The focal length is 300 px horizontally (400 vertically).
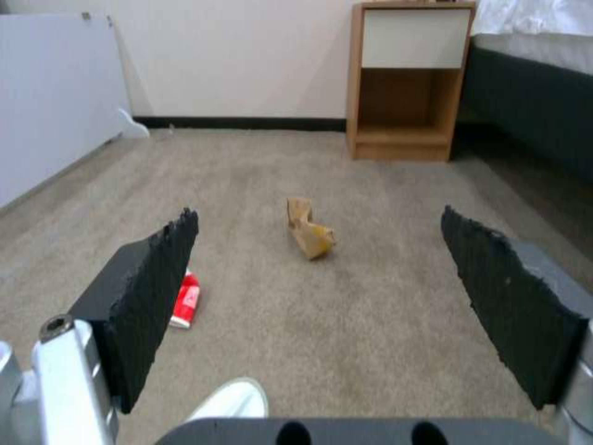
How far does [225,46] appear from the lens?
1.422m

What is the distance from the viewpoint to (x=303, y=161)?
4.078ft

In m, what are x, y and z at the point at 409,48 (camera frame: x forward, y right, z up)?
(1.089, 0.412, 0.474)

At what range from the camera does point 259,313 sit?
642 millimetres

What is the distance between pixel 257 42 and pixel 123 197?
79.8 centimetres

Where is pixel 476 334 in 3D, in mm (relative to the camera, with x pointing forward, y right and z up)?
(589, 356, -165)

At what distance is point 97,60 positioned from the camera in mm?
1322

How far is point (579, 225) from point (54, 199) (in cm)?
164.4

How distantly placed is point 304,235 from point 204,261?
0.259 m

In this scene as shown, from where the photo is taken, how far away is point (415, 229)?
2.827ft

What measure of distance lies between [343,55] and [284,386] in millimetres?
1210

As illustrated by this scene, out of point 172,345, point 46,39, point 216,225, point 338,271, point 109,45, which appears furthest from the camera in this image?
point 109,45

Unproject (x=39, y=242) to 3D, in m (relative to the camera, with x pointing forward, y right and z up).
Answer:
(0.828, -0.706, -0.042)

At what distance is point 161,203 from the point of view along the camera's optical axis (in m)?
0.991

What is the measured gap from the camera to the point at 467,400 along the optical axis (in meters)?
0.492

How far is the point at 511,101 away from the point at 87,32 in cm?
161.4

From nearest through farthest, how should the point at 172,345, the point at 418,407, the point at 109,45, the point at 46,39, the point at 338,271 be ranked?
the point at 418,407 < the point at 172,345 < the point at 338,271 < the point at 46,39 < the point at 109,45

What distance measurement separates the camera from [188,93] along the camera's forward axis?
151.4cm

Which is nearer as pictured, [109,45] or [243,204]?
[243,204]

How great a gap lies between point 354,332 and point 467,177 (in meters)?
0.791

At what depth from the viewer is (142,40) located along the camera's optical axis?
56.79 inches

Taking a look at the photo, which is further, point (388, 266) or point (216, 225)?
point (216, 225)

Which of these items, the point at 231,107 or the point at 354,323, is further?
the point at 231,107
